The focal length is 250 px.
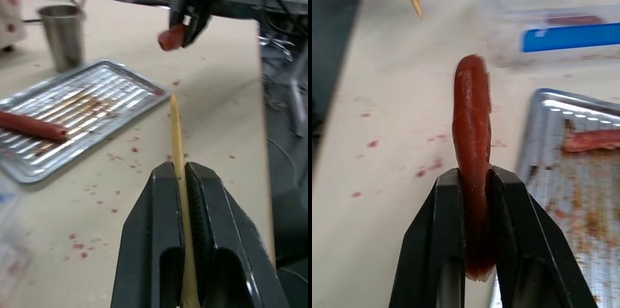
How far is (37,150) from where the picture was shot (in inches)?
10.15

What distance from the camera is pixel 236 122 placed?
1.049ft

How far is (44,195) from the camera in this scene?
0.719ft

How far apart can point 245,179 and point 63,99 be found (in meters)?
0.24

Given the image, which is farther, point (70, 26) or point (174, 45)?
point (70, 26)

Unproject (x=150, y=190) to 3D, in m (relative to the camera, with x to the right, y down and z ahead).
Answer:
(-0.001, 0.011, 0.076)

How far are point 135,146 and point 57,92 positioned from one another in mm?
148

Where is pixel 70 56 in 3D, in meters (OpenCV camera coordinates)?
(-0.130, -0.151, 0.394)

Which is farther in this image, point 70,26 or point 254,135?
point 70,26

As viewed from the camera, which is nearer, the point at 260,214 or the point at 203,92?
the point at 260,214

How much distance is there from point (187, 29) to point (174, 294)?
1.019ft

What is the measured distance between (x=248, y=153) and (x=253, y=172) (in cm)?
2.9

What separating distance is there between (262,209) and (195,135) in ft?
0.37

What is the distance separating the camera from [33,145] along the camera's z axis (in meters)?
0.26

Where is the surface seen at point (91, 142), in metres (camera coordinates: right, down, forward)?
(-0.066, -0.012, 0.269)

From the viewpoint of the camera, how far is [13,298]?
157mm

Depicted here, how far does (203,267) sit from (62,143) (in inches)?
9.29

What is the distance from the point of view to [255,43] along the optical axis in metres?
0.55

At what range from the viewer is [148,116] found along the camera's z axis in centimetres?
31.6

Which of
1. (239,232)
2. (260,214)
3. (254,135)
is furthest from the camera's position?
(254,135)

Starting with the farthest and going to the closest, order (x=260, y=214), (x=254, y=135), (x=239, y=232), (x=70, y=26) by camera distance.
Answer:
(x=70, y=26)
(x=254, y=135)
(x=260, y=214)
(x=239, y=232)

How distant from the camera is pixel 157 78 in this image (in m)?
0.40

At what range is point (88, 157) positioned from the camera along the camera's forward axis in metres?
0.26
